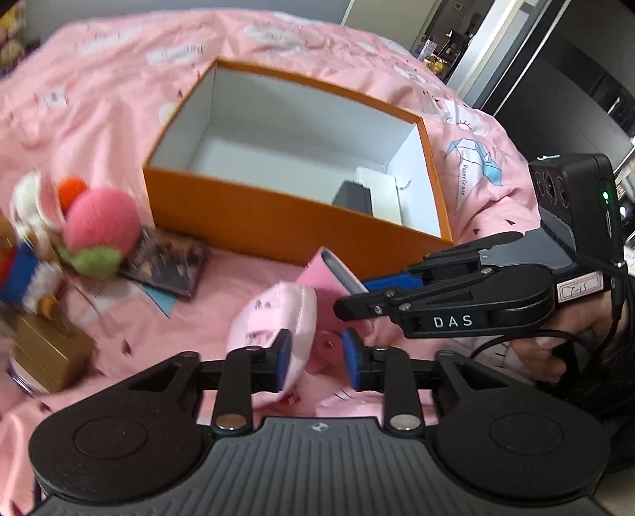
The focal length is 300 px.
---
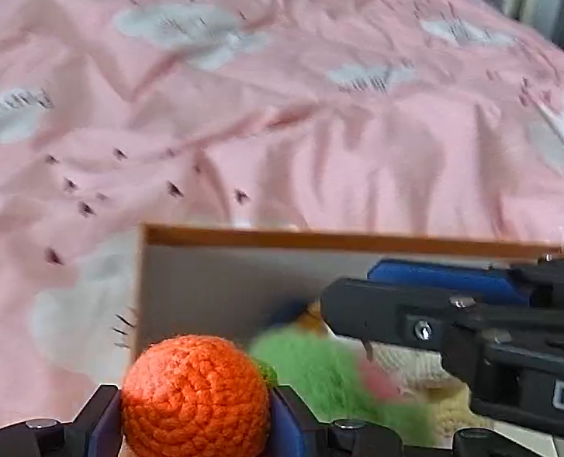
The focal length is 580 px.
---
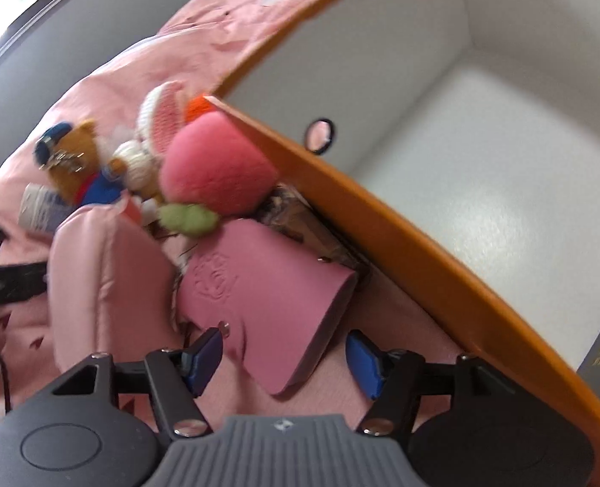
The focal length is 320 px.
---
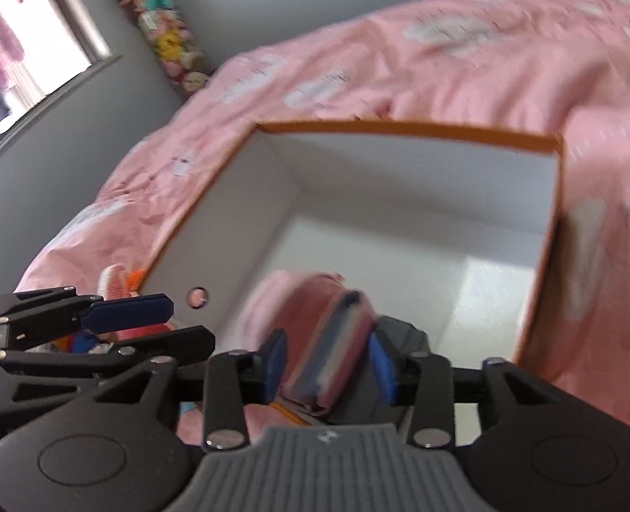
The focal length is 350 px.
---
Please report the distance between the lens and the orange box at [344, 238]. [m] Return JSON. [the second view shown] {"result_m": 0.358}
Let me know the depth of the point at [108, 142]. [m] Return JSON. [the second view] {"result_m": 0.576}
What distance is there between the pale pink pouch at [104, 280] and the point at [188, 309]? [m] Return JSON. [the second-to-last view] {"result_m": 0.066}
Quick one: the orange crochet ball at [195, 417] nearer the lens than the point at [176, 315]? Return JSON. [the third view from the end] {"result": true}
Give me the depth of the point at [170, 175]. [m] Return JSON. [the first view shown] {"result_m": 0.210}
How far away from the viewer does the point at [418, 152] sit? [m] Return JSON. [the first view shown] {"result_m": 0.368}
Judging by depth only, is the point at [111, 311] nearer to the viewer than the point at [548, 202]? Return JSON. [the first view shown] {"result": false}
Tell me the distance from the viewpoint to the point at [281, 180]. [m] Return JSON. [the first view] {"result_m": 0.385}
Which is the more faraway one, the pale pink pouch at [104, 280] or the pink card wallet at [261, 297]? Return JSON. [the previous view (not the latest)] {"result": "pink card wallet"}
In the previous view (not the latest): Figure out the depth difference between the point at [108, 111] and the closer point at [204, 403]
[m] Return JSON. {"result_m": 0.111}
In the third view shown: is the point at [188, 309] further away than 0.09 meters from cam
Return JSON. {"result": true}
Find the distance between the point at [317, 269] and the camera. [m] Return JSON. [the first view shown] {"result_m": 0.223}
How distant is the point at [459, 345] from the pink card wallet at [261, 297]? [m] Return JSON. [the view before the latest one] {"result_m": 0.104}
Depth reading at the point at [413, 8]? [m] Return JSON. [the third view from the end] {"result_m": 1.107}
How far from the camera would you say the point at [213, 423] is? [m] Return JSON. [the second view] {"result_m": 0.126}
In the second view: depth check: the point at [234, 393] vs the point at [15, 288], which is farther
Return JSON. {"result": "point at [15, 288]"}
